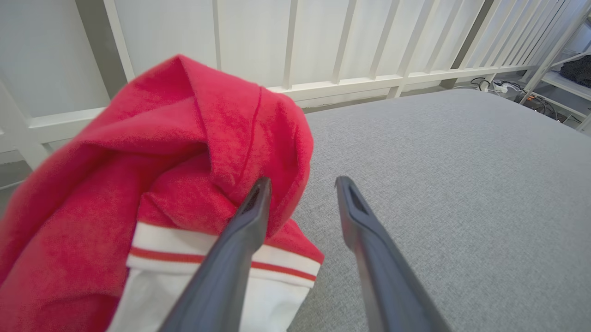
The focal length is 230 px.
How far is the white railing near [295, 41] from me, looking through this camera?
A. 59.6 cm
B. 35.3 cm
A. 59.6 cm
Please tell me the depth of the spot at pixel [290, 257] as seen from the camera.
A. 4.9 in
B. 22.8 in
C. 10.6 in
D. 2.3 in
A. 4.9 in
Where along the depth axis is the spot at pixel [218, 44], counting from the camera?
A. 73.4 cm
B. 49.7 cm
B. 49.7 cm
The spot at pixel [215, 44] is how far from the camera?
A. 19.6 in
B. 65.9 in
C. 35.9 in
A. 19.6 in
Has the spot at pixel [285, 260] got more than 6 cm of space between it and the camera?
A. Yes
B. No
A. Yes
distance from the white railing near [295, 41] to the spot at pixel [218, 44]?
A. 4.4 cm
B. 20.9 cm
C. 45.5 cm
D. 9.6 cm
B. 20.9 cm
